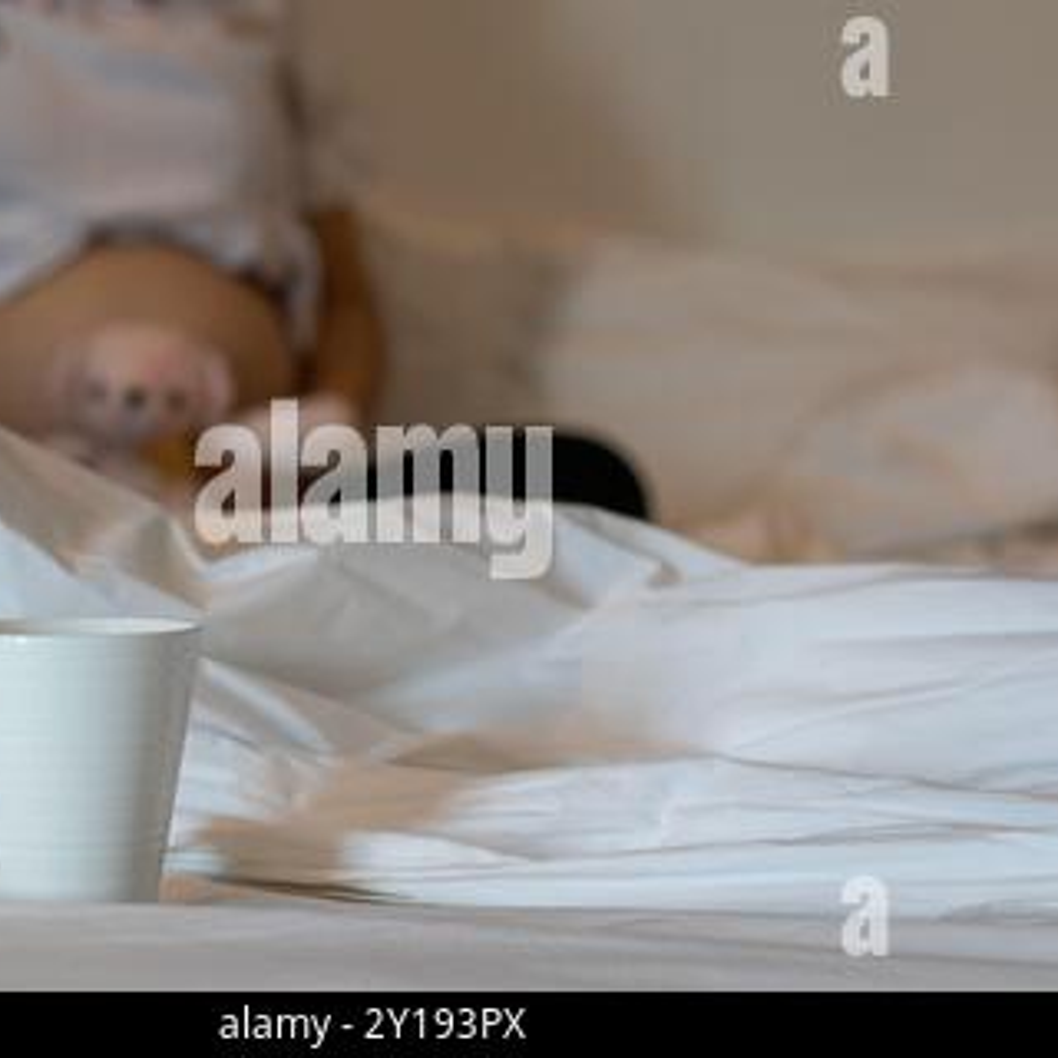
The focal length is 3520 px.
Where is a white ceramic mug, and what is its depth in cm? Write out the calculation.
Location: (61, 752)
Edges: (21, 623), (104, 900)
Apparent size = √((104 − 21)² + (900 − 623)²) = 289 px
Physical size ≈ 10.0 cm
Distance from the camera = focal length × physical size ÷ apparent size = 3520 × 10.0 ÷ 289 = 121.8 cm
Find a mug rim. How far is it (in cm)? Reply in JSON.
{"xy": [67, 629], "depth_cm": 126.4}
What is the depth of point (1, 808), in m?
1.227
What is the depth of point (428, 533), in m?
1.533
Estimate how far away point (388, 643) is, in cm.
147.2
